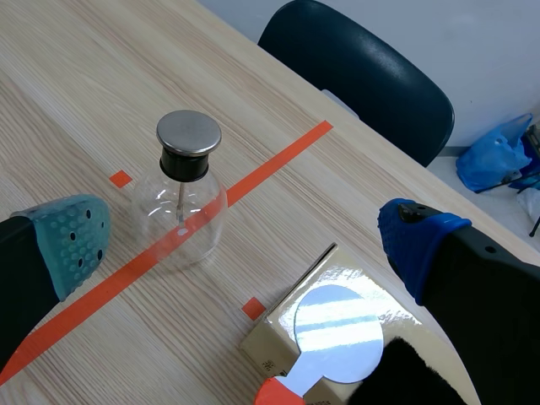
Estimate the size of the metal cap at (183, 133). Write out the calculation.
Actual span ~ 5.0 cm
Endpoints: (156, 133), (220, 133)
Span in the image = 220 - 156 = 64 px
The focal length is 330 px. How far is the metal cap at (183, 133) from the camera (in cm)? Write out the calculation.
Distance from the camera = focal length * actual span / span in the image = 330 * 5.0 / 64 = 25.8 cm
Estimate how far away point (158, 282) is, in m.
0.341
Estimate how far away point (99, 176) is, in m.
0.393
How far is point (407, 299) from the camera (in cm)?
40.4
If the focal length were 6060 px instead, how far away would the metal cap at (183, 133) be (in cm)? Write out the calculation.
Distance from the camera = focal length * actual span / span in the image = 6060 * 5.0 / 64 = 473.4 cm
